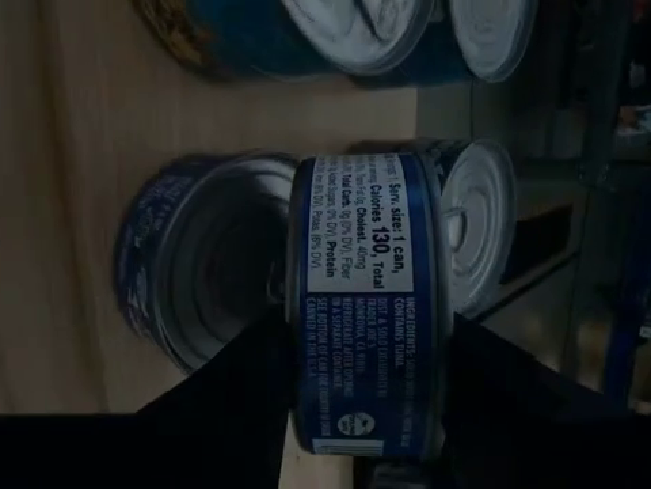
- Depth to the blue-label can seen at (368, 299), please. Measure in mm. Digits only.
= 85
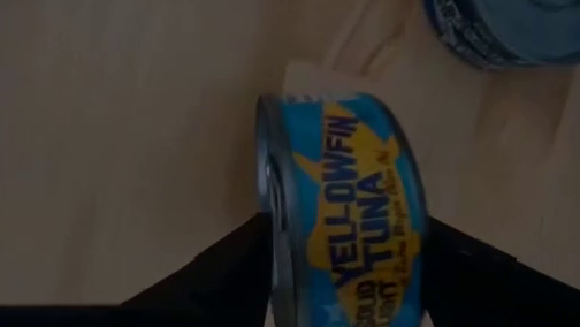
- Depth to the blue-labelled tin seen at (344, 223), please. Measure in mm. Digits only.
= 83
